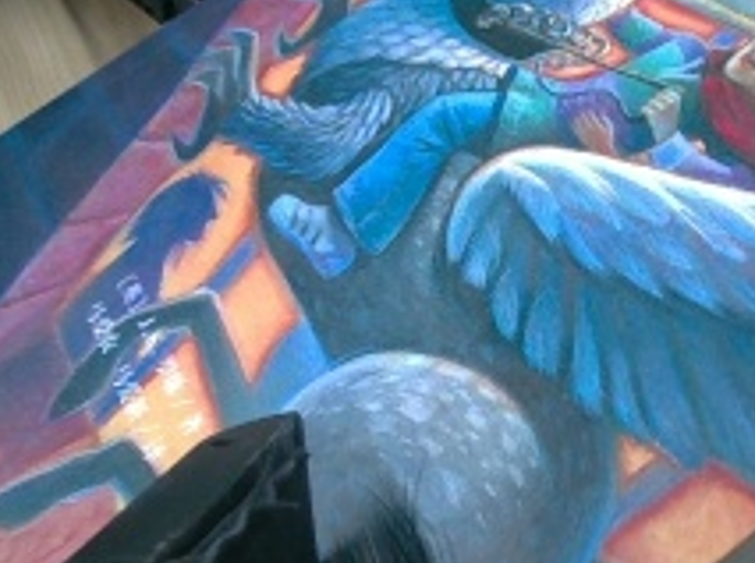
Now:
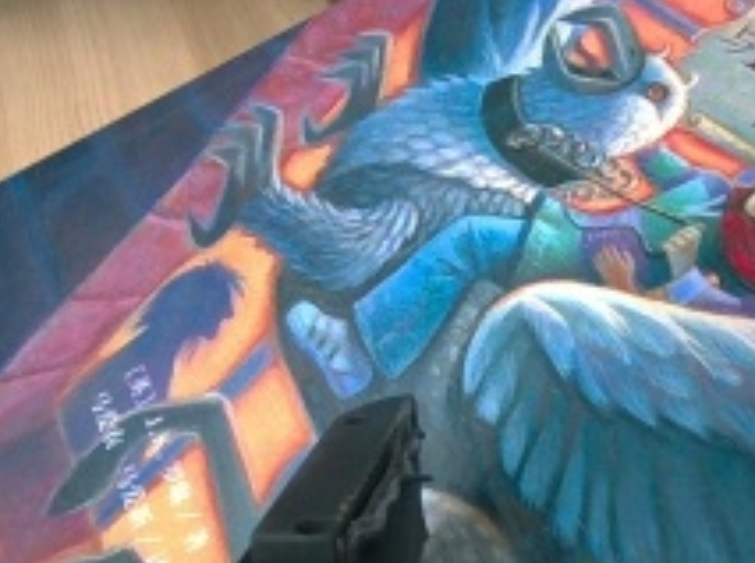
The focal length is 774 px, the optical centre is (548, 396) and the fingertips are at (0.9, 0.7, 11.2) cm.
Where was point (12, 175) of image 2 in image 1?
[6, 130]
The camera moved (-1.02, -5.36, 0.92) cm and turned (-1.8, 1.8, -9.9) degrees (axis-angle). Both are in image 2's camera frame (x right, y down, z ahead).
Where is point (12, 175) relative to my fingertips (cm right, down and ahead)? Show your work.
Match in image 1: (6, 130)
Lens distortion: small
Without the rotation = (6, 130) rotated by (1.8, -1.8, 9.9) degrees = (20, 1)
Parallax in y = 1 − 175 = -174 px
Pixels from centre = 1 − 396 = -395 px
Depth = (focal length × move down − pixels from centre × move ahead) ÷ parallax = (774 × (-5.36) − (-395) × 0.92) ÷ (-174) = (-4148.64 − (-363.4)) ÷ (-174) = -3785.24 ÷ (-174) = 21.8 cm
Right of the camera ≈ -15.3 cm
Down from the camera ≈ -6.3 cm
From the fingertips = (right, down, depth) − fingertips = (-15.3, -6.3, 21.8) − (0.9, 0.7, 11.2) = (-16.2, -7.0, 10.6) cm
Is that point where the fingertips would close? no
